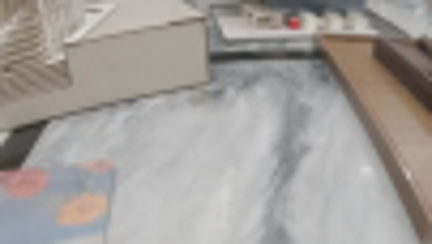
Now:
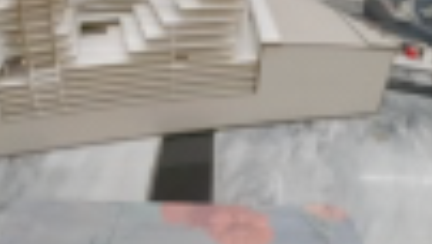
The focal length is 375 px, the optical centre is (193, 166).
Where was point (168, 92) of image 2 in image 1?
[6, 95]
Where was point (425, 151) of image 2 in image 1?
[246, 107]
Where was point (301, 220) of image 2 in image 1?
[73, 173]
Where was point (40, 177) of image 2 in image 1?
out of view
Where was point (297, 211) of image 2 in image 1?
[74, 168]
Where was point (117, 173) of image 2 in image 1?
out of view
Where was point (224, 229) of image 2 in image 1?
[15, 184]
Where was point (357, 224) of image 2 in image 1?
[121, 173]
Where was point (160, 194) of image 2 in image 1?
out of view
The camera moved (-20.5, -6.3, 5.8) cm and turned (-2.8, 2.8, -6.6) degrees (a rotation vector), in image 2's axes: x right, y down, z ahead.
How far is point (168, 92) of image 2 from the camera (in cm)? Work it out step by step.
Match in image 1: (6, 95)
Lens distortion: too large to triangulate
Depth ≈ 32.2 cm
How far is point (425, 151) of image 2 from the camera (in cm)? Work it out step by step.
Match in image 1: (246, 107)
Lens distortion: too large to triangulate
Depth ≈ 34.9 cm
